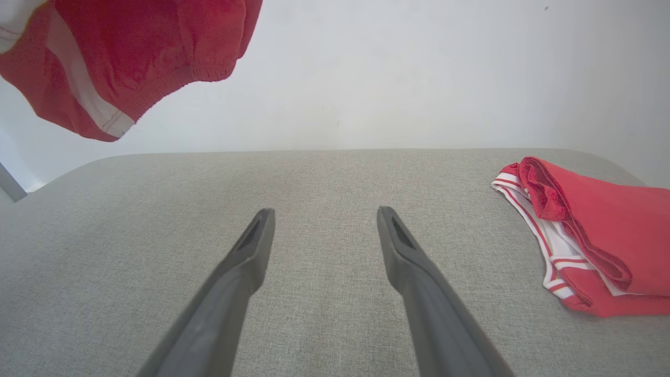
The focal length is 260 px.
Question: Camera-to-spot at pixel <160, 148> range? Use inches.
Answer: 28.4 inches

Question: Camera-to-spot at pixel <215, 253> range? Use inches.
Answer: 10.5 inches

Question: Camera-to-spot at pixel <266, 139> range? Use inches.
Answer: 25.7 inches

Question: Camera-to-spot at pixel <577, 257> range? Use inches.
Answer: 8.3 inches

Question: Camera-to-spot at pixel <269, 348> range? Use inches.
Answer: 7.5 inches

